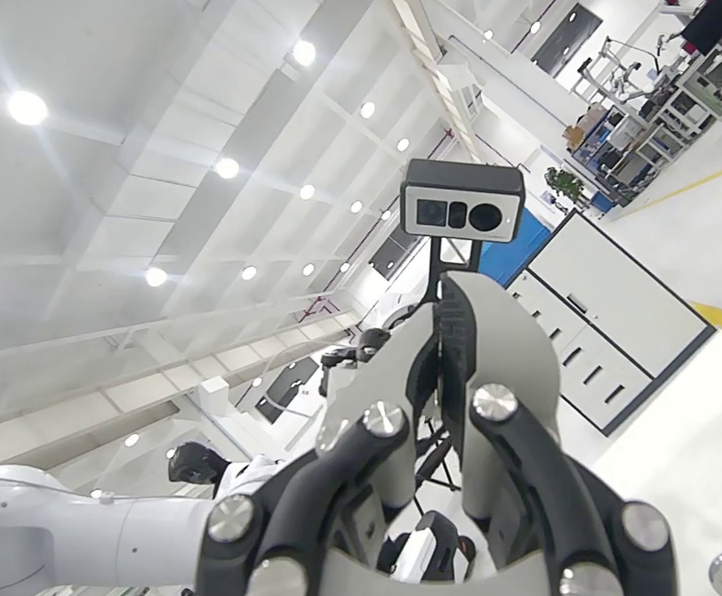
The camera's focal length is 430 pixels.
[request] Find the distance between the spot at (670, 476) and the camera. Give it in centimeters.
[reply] 36 centimeters
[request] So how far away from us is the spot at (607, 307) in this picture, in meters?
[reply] 2.02 meters
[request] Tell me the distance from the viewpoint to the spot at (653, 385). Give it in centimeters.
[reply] 193 centimeters
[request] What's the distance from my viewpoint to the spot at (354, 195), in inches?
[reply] 246 inches
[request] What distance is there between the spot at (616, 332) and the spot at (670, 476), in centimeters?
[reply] 193 centimeters
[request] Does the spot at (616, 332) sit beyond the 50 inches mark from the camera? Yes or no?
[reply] yes
